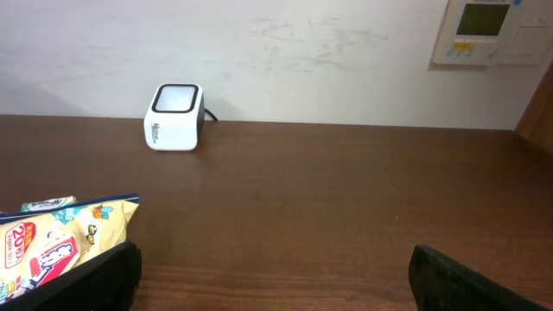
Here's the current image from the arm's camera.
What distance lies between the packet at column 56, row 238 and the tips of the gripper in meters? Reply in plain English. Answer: The packet at column 56, row 238 sits 0.251 m from the gripper's fingertips.
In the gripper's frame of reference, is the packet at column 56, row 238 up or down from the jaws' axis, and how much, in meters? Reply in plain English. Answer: The TCP, moving up or down in gripper coordinates to center on the packet at column 56, row 238, needs to go 0.100 m down.
